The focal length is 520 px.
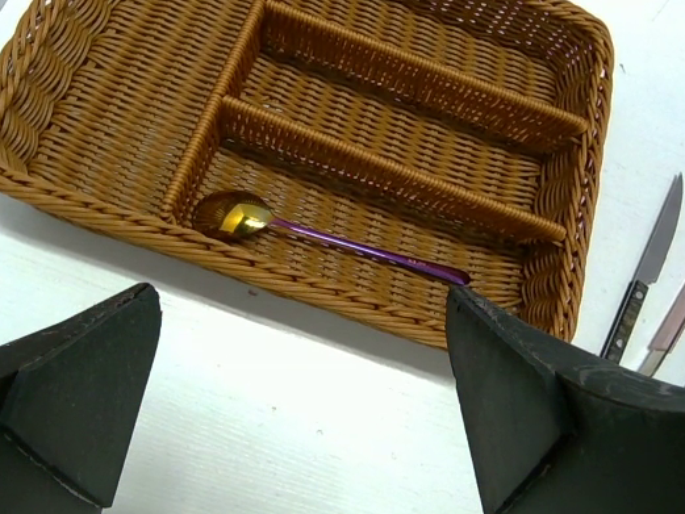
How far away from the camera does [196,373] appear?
0.341m

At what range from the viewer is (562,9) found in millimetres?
408

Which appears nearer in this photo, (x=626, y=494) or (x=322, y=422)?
(x=626, y=494)

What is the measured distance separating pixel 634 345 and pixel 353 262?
240mm

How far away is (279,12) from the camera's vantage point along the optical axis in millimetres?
355

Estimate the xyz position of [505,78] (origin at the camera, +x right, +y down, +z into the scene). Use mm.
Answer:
(140, -154, 443)

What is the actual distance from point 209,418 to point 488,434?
26.1cm

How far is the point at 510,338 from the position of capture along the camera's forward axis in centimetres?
10.2

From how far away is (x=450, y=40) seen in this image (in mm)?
441

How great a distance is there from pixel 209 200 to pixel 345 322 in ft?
0.422

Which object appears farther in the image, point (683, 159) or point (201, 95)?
point (683, 159)

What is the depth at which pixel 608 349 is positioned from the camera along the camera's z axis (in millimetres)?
412

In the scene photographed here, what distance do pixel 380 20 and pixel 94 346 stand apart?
402 millimetres

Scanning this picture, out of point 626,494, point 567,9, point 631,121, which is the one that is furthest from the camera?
point 631,121

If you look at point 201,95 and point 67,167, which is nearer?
point 67,167

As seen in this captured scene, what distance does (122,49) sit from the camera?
370 mm

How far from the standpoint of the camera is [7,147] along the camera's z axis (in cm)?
30.3

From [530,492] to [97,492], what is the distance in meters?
0.087

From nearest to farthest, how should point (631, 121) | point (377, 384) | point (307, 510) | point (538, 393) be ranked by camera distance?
point (538, 393) < point (307, 510) < point (377, 384) < point (631, 121)

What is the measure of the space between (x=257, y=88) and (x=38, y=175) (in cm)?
16.7

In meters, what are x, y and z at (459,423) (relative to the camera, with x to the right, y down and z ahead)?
(0.083, 0.119, 0.375)

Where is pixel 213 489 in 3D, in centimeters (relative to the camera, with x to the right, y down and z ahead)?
(-8.2, 14.8, 32.8)

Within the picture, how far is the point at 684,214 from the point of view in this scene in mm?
465
